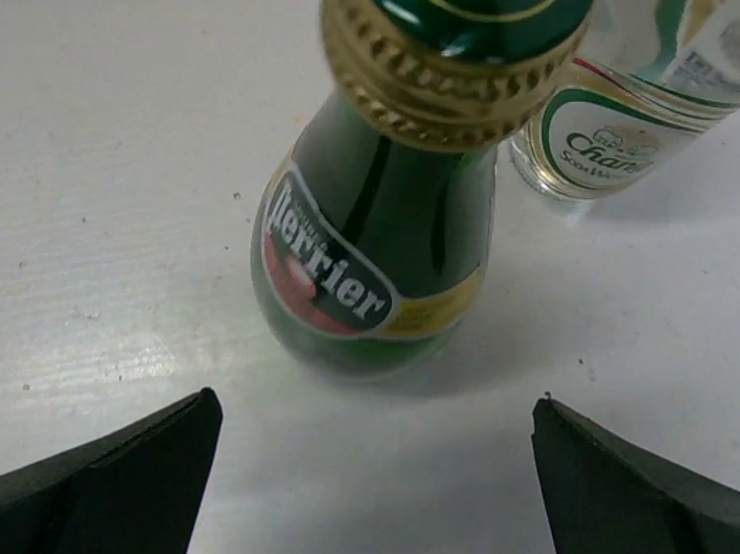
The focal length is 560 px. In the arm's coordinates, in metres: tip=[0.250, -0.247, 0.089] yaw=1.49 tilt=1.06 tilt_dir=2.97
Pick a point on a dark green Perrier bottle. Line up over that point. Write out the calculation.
Dark green Perrier bottle: at (378, 239)
Where the gripper would land: (349, 418)
Error right in the image ≈ -0.007 m, ignoring height (the point only appears right of the landing spot because of the viewpoint)
Error up in the image ≈ 0.027 m
Image right, in the arm's axes = (cos(yaw), sin(yaw)) = (cos(1.49), sin(1.49)) = (0.081, 0.997)
Image up, in the arm's axes = (-sin(yaw), cos(yaw)) = (-0.997, 0.081)
Move = error right × image right + error up × image up = -0.007 × (0.081, 0.997) + 0.027 × (-0.997, 0.081) = (-0.027, -0.005) m
Goal = tip + move = (0.250, -0.247) + (-0.027, -0.005) = (0.223, -0.252) m
Distance to move = √((-0.027)² + (-0.005)²) = 0.027 m
Lined up to begin with (within 0.02 m)? 0.027 ≥ 0.02, so no
